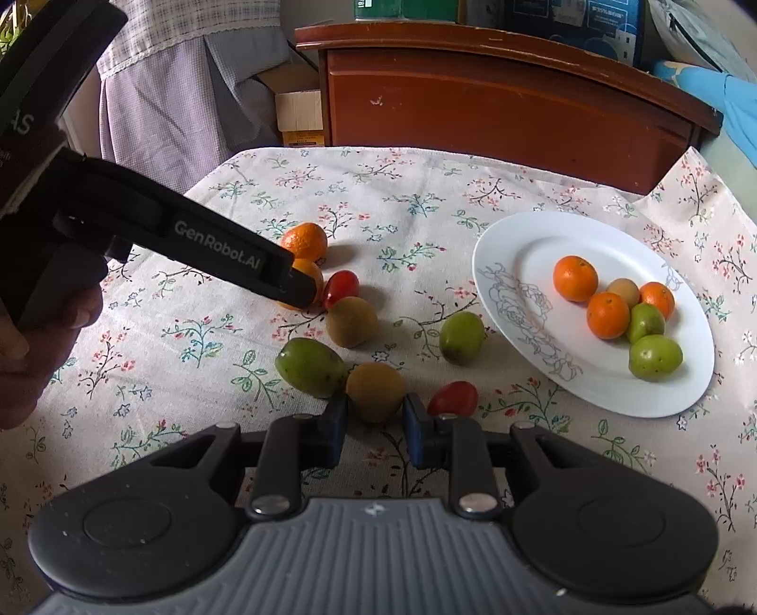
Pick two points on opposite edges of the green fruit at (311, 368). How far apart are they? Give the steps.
Physical size ≈ 2.4 cm
Edges: (300, 390), (325, 344)
Size in pixels = √((325 - 300)² + (390 - 344)²) = 52 px
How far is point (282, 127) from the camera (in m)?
0.529
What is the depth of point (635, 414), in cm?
14.6
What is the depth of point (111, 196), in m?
0.075
